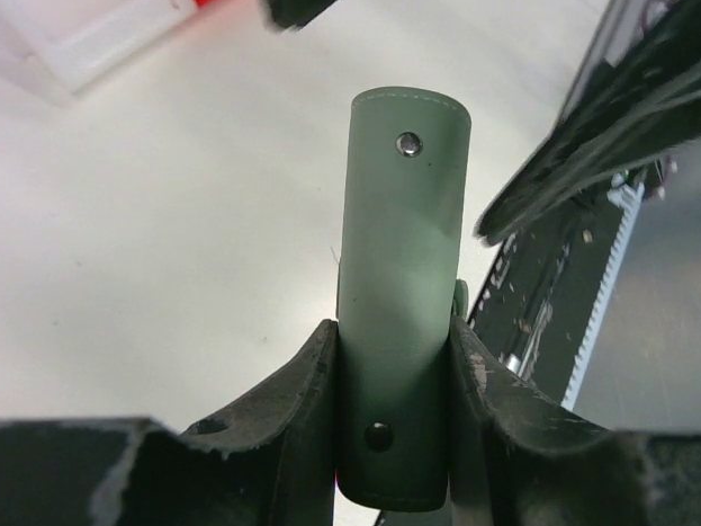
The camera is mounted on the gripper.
### How far from the camera would you say the surface at (402, 54) is?
A: 19 inches
B: 34 inches
C: 59 inches
A

### Tell me the distance from the viewpoint to the surface at (309, 194).
A: 17 inches
B: 6 inches
C: 12 inches
D: 8 inches
A

### Checking: how far is the surface at (42, 403) from my camera right now?
A: 61 inches
B: 28 inches
C: 6 inches
D: 13 inches
D

### Is the surface at (430, 420) more remote from the camera than the surface at (57, 64)?
A: No
B: Yes
A

### Please report the distance between the lens and the surface at (203, 279).
A: 5 inches
B: 15 inches
C: 9 inches
D: 25 inches
B

### camera to the surface at (77, 285) distance pls
A: 4 inches
B: 14 inches
C: 27 inches
D: 7 inches
B

